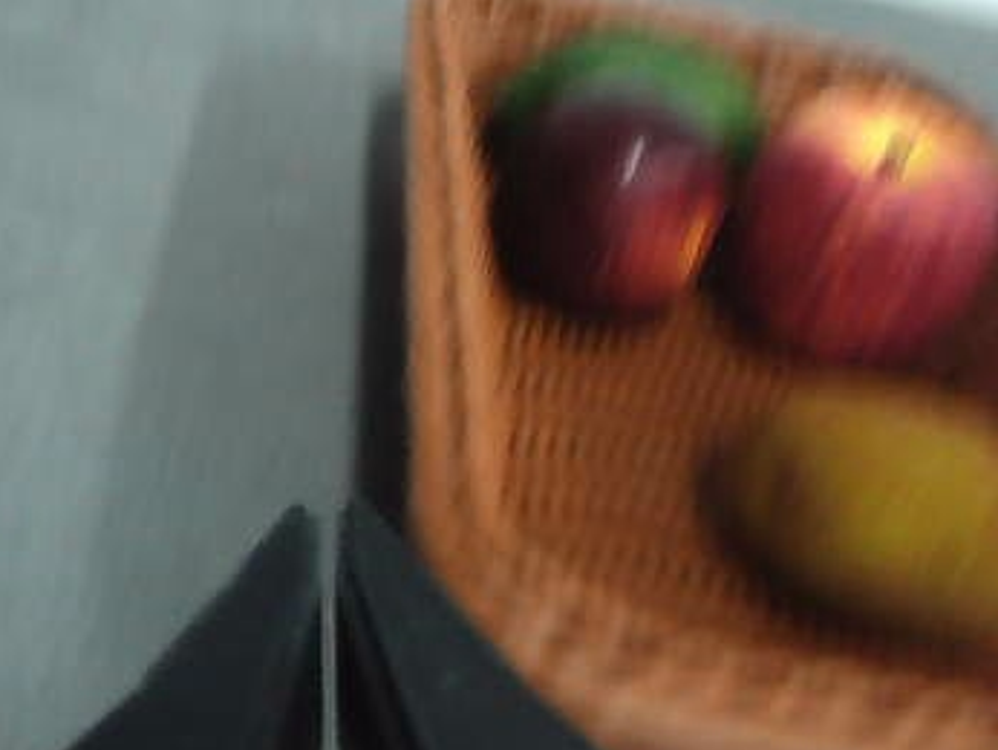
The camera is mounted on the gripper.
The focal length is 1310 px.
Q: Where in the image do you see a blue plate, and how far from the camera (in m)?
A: I don't see any blue plate in this image.
Q: How far is the red apple located at (872, 226) from my fingertips? Reply in plain English.
A: 0.273 m.
